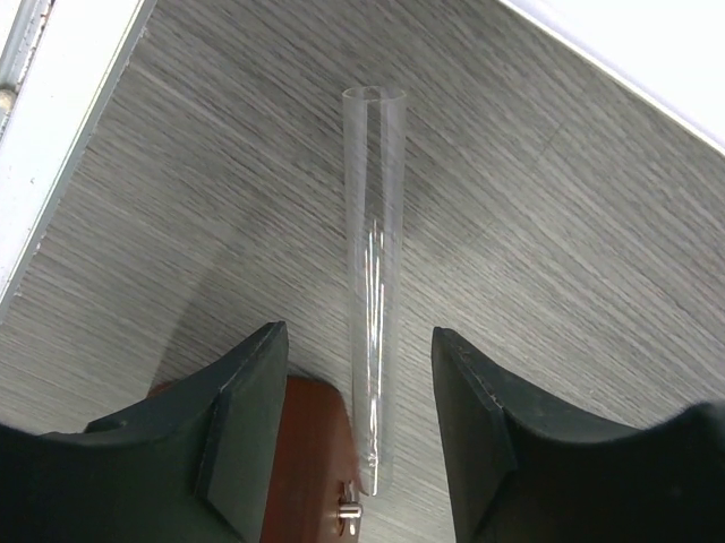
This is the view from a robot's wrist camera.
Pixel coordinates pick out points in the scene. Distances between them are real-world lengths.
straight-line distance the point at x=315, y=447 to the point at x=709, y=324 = 6.3 inches
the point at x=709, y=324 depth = 7.4 inches
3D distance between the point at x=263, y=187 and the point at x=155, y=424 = 4.0 inches
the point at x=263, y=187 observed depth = 6.3 inches
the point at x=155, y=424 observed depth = 2.8 inches
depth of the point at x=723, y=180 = 6.2 inches
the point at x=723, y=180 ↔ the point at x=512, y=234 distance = 2.7 inches
